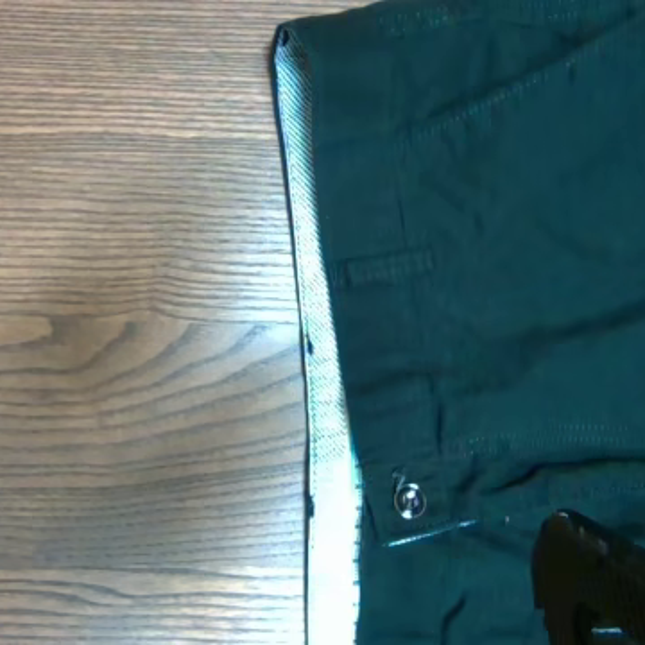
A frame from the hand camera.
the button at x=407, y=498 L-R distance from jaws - 7.0 centimetres to the right
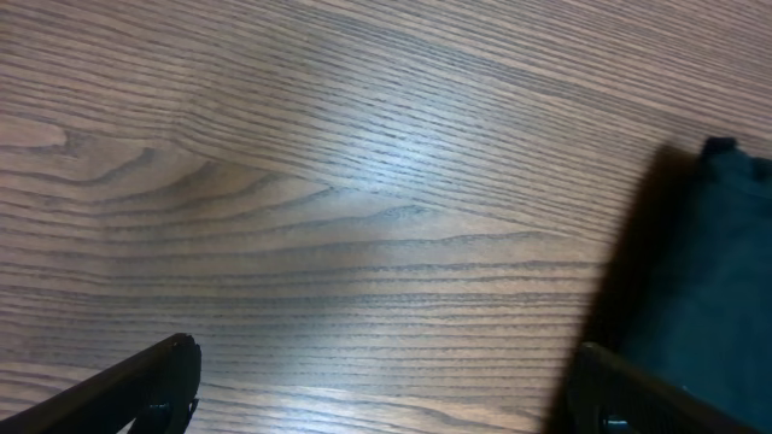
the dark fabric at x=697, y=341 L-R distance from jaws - 18.5 centimetres to the right
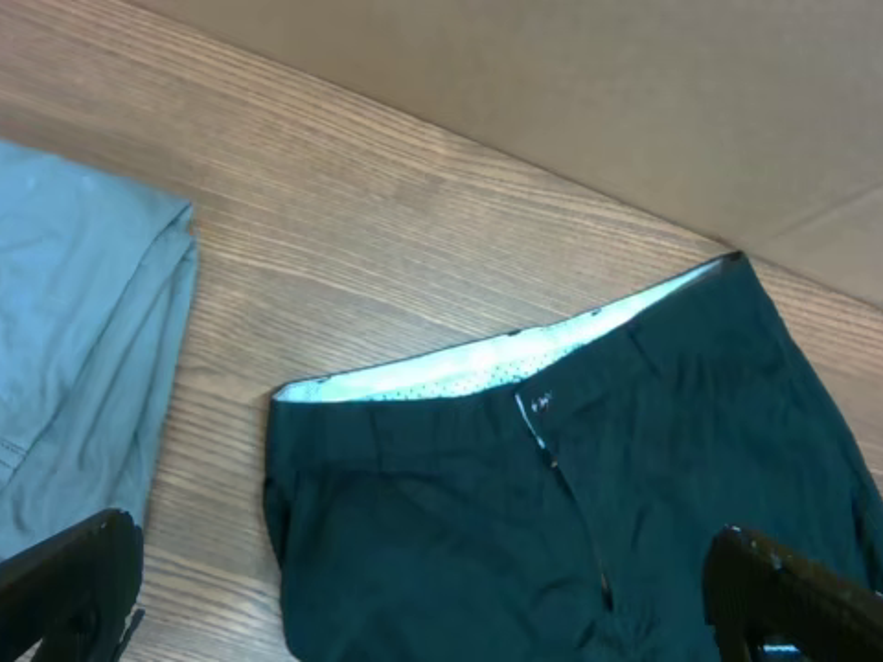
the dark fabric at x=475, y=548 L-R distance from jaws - 3.4 centimetres to the right
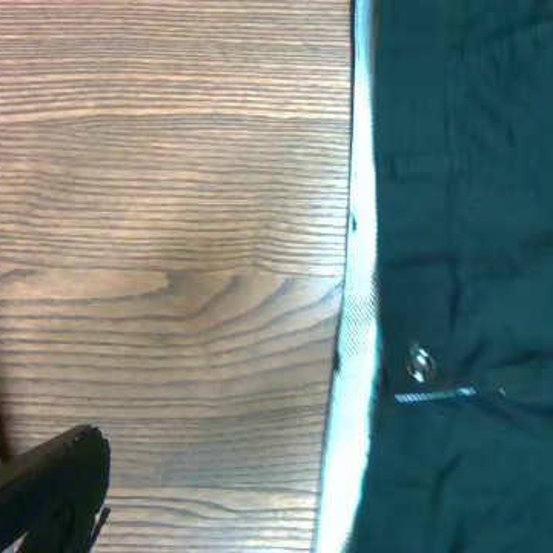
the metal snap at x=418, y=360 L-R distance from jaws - 4.1 centimetres to the right
